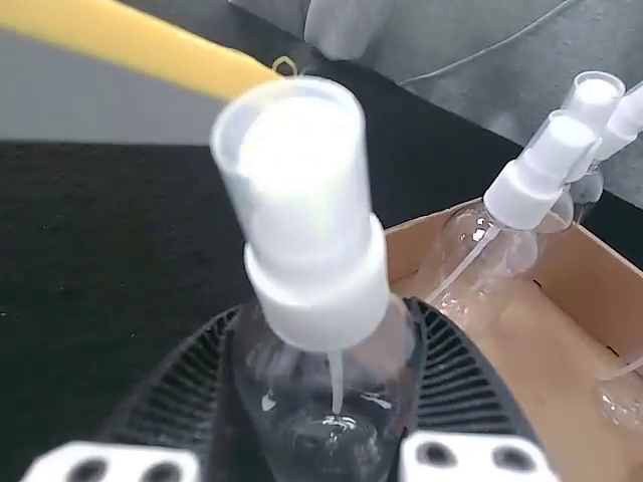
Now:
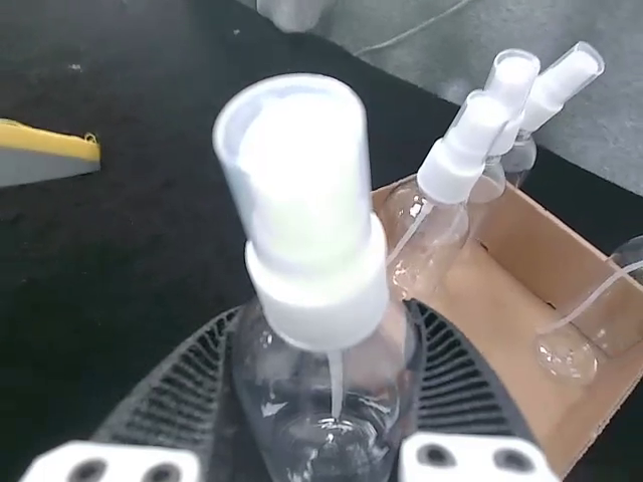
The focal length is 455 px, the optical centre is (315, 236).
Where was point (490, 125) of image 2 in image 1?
[575, 145]
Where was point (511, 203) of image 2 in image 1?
[573, 238]
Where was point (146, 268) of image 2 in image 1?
[184, 283]
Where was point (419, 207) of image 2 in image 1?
[482, 232]
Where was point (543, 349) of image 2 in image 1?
[605, 398]
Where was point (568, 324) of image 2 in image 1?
[631, 373]
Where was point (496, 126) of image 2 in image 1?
[581, 147]
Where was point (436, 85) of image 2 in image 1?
[482, 118]
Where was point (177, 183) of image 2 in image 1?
[220, 199]
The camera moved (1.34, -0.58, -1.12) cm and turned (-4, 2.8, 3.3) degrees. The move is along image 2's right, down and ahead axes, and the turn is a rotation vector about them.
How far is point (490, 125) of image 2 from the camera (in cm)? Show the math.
Same point in image 1: (575, 145)
Lens distortion: small
Corrected for the turn = (575, 145) rotated by (4, -2.8, -3.3) degrees = (544, 100)
Disparity in x = 544 - 490 = 54 px
Pixels from centre = 544 - 315 = 229 px
Depth = (focal length * move right - pixels from centre * move ahead) / disparity = (455 * 1.34 - 229 * (-1.12)) / 54 = (609.7 - (-256.48)) / 54 = 866.18 / 54 = 16.0 cm
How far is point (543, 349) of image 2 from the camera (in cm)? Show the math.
Same point in image 1: (605, 398)
Lens distortion: small
Corrected for the turn = (605, 398) rotated by (4, -2.8, -3.3) degrees = (577, 344)
Disparity in x = 577 - 543 = 34 px
Pixels from centre = 577 - 315 = 262 px
Depth = (focal length * move right - pixels from centre * move ahead) / disparity = (455 * 1.34 - 262 * (-1.12)) / 34 = (609.7 - (-293.44)) / 34 = 903.14 / 34 = 26.6 cm
